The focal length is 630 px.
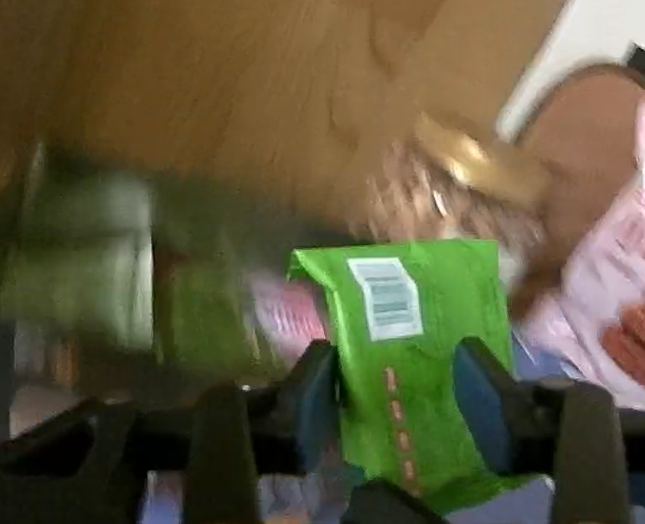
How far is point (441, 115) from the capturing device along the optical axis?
0.404 meters

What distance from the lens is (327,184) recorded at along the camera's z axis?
16.72 inches

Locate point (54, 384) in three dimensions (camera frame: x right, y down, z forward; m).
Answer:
(-0.091, 0.042, 0.194)

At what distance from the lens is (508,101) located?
0.414 metres

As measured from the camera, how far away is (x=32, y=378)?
191mm

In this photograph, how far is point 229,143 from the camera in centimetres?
38.5

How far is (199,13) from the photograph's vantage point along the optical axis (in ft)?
1.065

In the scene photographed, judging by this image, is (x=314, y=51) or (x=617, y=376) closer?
(x=314, y=51)

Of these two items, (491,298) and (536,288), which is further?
(536,288)

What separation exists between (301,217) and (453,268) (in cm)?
17.1

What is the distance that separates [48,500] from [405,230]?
0.300m

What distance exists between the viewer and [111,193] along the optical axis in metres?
0.290

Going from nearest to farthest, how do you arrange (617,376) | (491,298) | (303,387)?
(303,387) → (491,298) → (617,376)

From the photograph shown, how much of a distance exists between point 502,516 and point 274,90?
27.9 centimetres

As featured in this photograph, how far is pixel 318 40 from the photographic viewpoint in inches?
13.87

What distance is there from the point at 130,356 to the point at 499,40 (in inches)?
12.21

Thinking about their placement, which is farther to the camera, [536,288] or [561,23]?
[536,288]

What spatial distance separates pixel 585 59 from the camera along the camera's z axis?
1.324 ft

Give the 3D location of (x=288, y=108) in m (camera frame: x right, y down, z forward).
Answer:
(-0.022, -0.095, 0.379)

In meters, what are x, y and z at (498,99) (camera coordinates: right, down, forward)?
(0.122, -0.113, 0.411)

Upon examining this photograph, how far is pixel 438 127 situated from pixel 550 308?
230 mm

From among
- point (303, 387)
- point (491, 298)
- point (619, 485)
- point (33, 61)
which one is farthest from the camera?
point (33, 61)

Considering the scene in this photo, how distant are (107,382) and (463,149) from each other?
0.763 feet
